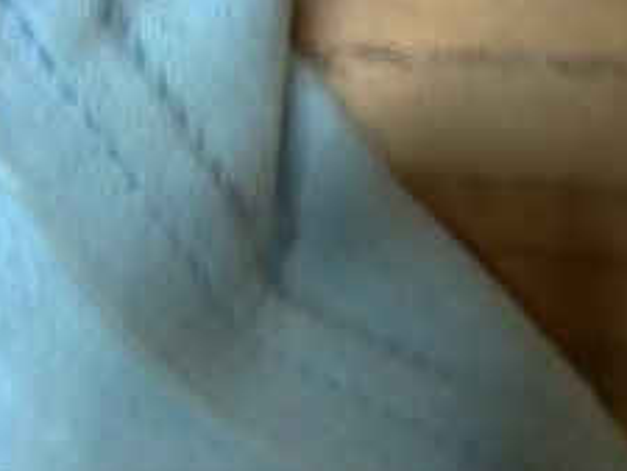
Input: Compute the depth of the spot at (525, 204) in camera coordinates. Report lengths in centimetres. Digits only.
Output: 9.5
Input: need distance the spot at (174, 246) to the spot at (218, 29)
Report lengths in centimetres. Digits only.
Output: 2.2
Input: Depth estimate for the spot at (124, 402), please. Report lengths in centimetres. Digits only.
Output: 10.0
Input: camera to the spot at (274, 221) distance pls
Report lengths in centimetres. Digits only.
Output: 9.7
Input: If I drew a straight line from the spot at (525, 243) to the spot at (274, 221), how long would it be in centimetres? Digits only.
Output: 2.7
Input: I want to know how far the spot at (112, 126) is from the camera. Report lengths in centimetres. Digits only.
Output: 9.2
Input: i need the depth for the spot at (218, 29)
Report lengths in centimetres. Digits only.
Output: 9.0
